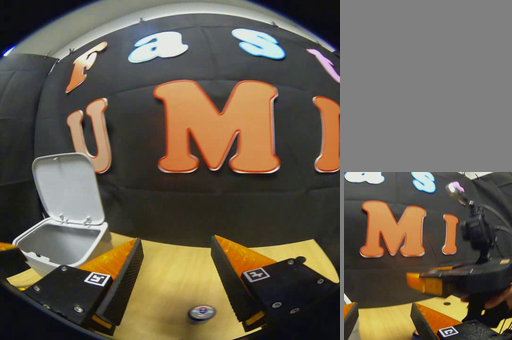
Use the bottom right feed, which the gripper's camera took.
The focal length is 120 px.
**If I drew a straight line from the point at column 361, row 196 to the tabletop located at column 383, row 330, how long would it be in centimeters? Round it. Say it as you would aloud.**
Eighty-four centimetres.

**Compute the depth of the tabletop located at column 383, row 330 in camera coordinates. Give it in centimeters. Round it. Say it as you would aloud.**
Forty-five centimetres.

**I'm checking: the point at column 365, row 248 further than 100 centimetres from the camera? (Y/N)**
N.

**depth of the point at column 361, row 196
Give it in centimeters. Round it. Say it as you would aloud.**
Forty-six centimetres.

